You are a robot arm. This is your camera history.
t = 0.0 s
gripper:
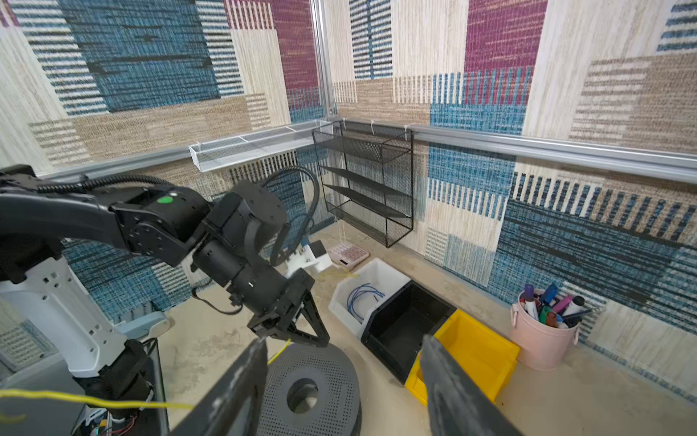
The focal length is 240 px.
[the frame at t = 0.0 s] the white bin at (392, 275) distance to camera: 26 in
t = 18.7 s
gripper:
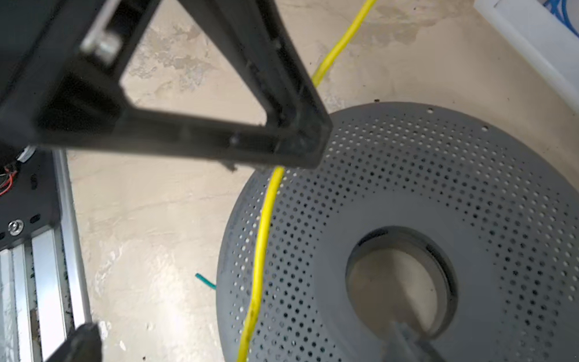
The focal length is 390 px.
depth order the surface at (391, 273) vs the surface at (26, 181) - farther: the surface at (26, 181)
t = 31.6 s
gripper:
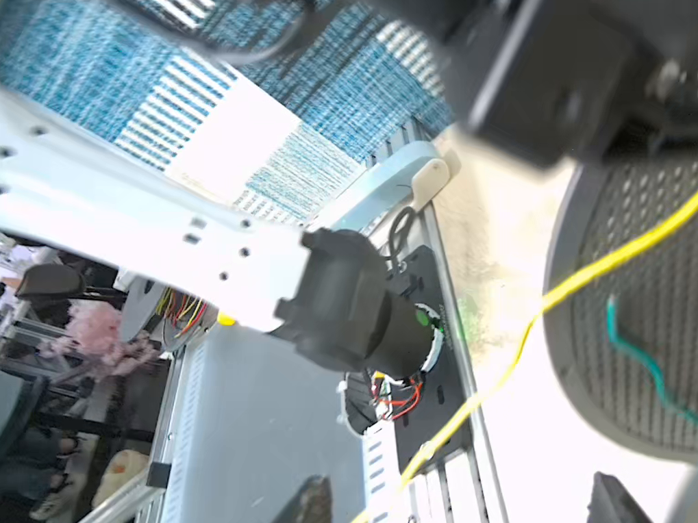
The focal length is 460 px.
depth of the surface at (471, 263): 16 in
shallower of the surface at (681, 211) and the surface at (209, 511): the surface at (681, 211)
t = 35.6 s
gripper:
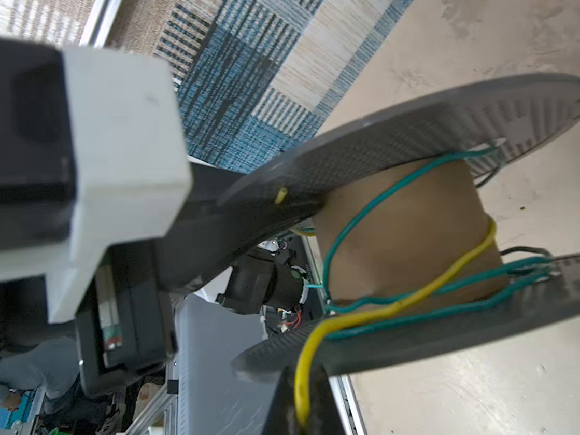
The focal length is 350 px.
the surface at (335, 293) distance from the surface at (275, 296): 14 in
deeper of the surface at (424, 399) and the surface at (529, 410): the surface at (424, 399)
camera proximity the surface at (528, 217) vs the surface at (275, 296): the surface at (528, 217)
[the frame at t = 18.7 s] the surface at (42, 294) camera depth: 12 in
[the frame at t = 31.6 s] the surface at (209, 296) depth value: 12 in
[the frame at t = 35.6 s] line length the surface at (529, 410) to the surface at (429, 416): 4 in
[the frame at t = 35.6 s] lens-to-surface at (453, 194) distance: 6 in
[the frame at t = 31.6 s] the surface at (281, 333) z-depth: 13 in
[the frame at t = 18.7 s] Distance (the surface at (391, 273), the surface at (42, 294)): 11 in
